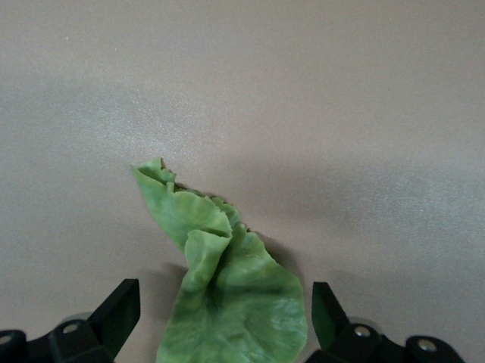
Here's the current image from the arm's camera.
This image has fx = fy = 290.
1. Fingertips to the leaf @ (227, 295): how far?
1 millimeter
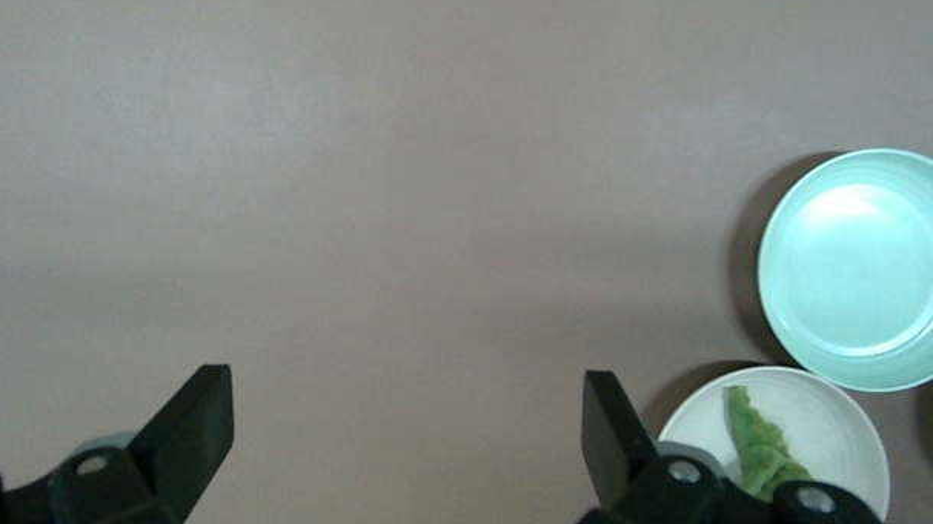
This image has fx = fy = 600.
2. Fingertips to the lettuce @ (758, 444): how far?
444 millimeters
